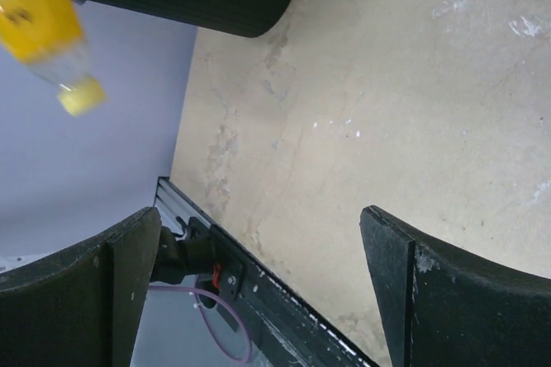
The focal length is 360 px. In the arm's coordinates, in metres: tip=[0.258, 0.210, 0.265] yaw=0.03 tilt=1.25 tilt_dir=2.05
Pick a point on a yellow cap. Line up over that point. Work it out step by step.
Yellow cap: at (83, 96)
Going straight down, the gripper lands at: (499, 215)
Gap right in the picture ≈ -0.154 m
Gap up in the picture ≈ 0.086 m
Picture right, in the arm's axes = (cos(yaw), sin(yaw)) = (cos(0.03), sin(0.03)) = (1.000, 0.030)
Picture up, in the arm's axes = (-sin(yaw), cos(yaw)) = (-0.030, 1.000)
Move = gap right * picture right + gap up * picture up = -0.154 * (1.000, 0.030) + 0.086 * (-0.030, 1.000) = (-0.157, 0.081) m
New position = tip + move = (0.258, 0.210) + (-0.157, 0.081) = (0.101, 0.291) m
Distance to move = sqrt((-0.157)^2 + 0.081^2) = 0.177 m
Lined up before the move (within 0.02 m)? 0.177 >= 0.02, so no
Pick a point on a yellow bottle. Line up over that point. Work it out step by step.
Yellow bottle: at (19, 2)
Going straight down, the gripper lands at: (499, 215)
Gap right in the picture ≈ -0.143 m
Gap up in the picture ≈ 0.137 m
Picture right, in the arm's axes = (cos(yaw), sin(yaw)) = (cos(0.03), sin(0.03)) = (1.000, 0.030)
Picture up, in the arm's axes = (-sin(yaw), cos(yaw)) = (-0.030, 1.000)
Move = gap right * picture right + gap up * picture up = -0.143 * (1.000, 0.030) + 0.137 * (-0.030, 1.000) = (-0.147, 0.133) m
New position = tip + move = (0.258, 0.210) + (-0.147, 0.133) = (0.111, 0.343) m
Distance to move = sqrt((-0.147)^2 + 0.133^2) = 0.198 m
Lined up before the move (within 0.02 m)? 0.198 >= 0.02, so no
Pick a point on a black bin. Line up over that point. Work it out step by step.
Black bin: at (231, 2)
Going straight down, the gripper lands at: (499, 215)
Gap right in the picture ≈ -0.262 m
Gap up in the picture ≈ 0.292 m
Picture right, in the arm's axes = (cos(yaw), sin(yaw)) = (cos(0.03), sin(0.03)) = (1.000, 0.030)
Picture up, in the arm's axes = (-sin(yaw), cos(yaw)) = (-0.030, 1.000)
Move = gap right * picture right + gap up * picture up = -0.262 * (1.000, 0.030) + 0.292 * (-0.030, 1.000) = (-0.271, 0.284) m
New position = tip + move = (0.258, 0.210) + (-0.271, 0.284) = (-0.013, 0.494) m
Distance to move = sqrt((-0.271)^2 + 0.284^2) = 0.393 m
Lined up before the move (within 0.02 m)? 0.393 >= 0.02, so no
